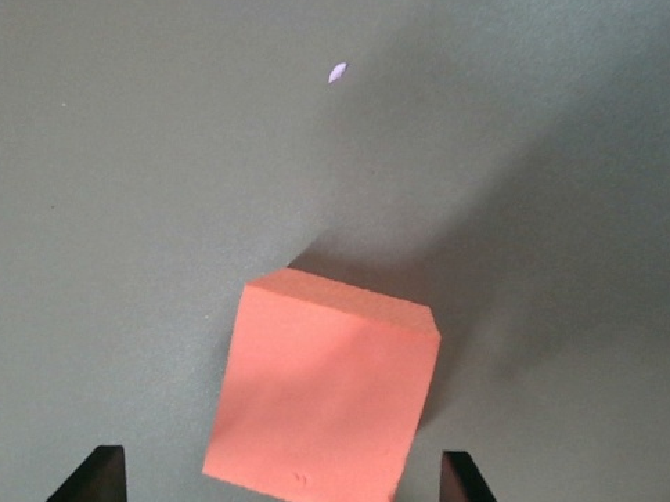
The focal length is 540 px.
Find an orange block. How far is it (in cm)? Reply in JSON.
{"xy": [332, 358], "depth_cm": 15.7}
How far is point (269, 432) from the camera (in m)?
0.163
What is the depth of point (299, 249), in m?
0.214
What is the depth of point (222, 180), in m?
0.215
